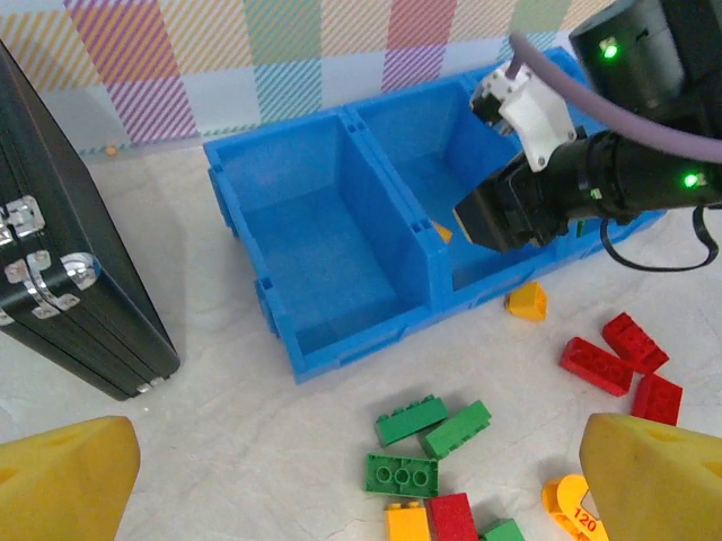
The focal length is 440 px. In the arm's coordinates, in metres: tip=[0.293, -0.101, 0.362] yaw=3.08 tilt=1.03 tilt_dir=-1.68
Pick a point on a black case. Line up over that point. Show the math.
Black case: at (68, 259)
Where the gripper would land: (325, 525)
Gap right in the image ≈ -0.154 m
Gap up in the image ≈ 0.120 m
Image right, in the arm's axes = (cos(yaw), sin(yaw)) = (cos(3.08), sin(3.08)) = (-0.998, 0.062)
Image up, in the arm's axes = (-sin(yaw), cos(yaw)) = (-0.062, -0.998)
Move = gap right × image right + gap up × image up = -0.154 × (-0.998, 0.062) + 0.120 × (-0.062, -0.998) = (0.146, -0.129) m
Target = tip + move = (0.293, -0.101) + (0.146, -0.129) = (0.439, -0.230) m
Distance to move = √(0.146² + (-0.129)²) = 0.195 m
Lined up before the move (within 0.02 m)? 0.195 ≥ 0.02, so no
